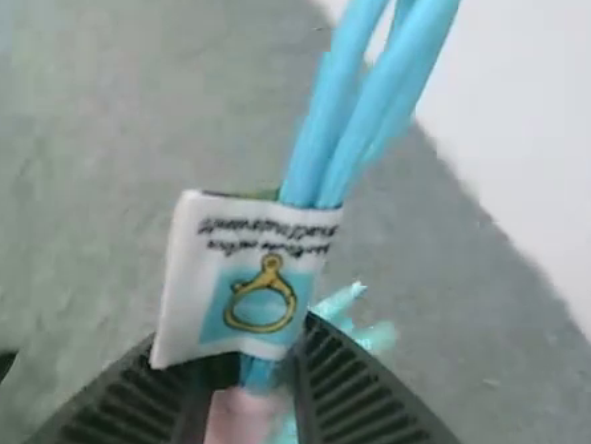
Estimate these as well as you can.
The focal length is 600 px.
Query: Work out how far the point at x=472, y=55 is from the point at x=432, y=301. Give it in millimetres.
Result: 251mm
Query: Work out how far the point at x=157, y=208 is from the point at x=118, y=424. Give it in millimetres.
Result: 363mm
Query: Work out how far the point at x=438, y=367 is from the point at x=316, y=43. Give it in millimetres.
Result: 343mm
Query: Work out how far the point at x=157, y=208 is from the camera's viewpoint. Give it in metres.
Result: 0.444m
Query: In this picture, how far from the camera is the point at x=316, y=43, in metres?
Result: 0.603m
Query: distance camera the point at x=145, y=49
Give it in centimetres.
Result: 52.7cm
